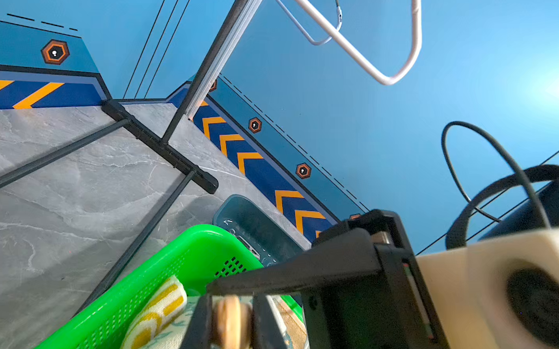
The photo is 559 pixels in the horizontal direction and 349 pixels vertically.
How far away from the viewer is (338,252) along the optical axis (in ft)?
0.447

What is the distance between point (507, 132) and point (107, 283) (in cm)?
82.4

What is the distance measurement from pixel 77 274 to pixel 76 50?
1.203 ft

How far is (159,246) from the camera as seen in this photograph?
41.3 centimetres

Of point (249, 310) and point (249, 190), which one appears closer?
point (249, 310)

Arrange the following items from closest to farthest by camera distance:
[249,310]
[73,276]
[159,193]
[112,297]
1. [249,310]
2. [112,297]
3. [73,276]
4. [159,193]

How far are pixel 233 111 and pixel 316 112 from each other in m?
0.260

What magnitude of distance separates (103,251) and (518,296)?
1.344ft

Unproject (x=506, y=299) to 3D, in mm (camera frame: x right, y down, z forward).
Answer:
(71, 37, 101)

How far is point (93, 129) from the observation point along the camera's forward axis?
0.480 metres

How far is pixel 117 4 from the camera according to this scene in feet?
1.395

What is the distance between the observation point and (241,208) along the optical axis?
1.889ft

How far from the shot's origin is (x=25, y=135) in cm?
36.5

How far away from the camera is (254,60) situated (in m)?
0.784

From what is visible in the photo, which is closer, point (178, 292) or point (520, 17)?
point (178, 292)

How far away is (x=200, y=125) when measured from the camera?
0.880m

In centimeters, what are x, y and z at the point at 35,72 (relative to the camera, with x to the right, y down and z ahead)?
(-41.1, -16.1, 37.6)

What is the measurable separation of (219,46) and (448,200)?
0.643 m

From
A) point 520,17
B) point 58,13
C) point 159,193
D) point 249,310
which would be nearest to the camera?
point 249,310

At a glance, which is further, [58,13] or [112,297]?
[58,13]

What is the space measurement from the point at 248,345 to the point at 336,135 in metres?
0.730

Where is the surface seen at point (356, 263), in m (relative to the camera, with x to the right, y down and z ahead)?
(0.034, 0.039, 0.136)

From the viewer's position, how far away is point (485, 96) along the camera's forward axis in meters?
0.664
